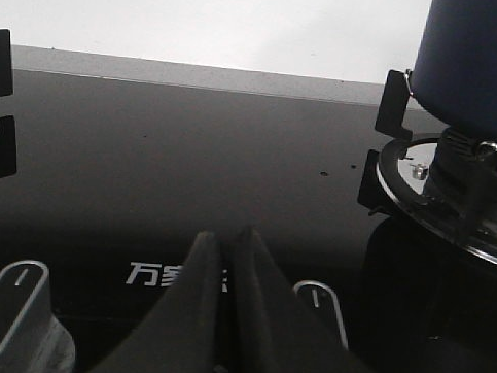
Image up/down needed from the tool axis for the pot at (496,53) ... Up.
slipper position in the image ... Slipper not visible.
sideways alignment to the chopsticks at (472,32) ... Not visible.
